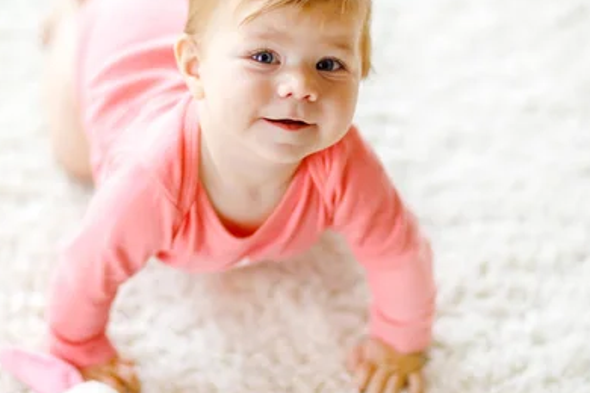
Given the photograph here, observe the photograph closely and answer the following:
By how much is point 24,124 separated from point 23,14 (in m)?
0.22

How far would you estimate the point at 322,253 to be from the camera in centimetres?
129

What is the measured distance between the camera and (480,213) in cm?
133

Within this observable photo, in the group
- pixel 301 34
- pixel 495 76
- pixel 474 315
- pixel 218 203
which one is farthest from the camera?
pixel 495 76

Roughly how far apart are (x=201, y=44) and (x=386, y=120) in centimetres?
52

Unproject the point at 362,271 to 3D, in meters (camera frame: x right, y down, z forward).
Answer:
(0.08, 0.09, 1.28)

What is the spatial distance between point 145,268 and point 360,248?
30 centimetres

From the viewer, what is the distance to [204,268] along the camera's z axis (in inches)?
46.3

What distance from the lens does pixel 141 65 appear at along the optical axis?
1.17 metres

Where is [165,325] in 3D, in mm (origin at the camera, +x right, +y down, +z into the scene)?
(-155, 155, 1214)

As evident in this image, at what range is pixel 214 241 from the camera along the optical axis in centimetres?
108

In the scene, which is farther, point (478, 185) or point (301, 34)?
point (478, 185)

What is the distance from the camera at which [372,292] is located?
117 cm

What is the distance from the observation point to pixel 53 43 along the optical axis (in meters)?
1.40

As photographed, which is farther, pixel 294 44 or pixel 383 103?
pixel 383 103

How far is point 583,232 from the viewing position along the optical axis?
132cm

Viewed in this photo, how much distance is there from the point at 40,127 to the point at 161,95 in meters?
0.32

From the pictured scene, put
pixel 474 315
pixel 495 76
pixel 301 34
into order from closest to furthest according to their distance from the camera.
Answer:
pixel 301 34
pixel 474 315
pixel 495 76

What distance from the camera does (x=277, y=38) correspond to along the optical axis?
2.92ft

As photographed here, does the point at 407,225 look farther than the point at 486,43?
No

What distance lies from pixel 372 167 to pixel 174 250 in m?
0.23

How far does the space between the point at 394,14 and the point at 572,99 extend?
0.95 feet

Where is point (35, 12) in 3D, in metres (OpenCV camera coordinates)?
(-0.39, -0.28, 1.50)
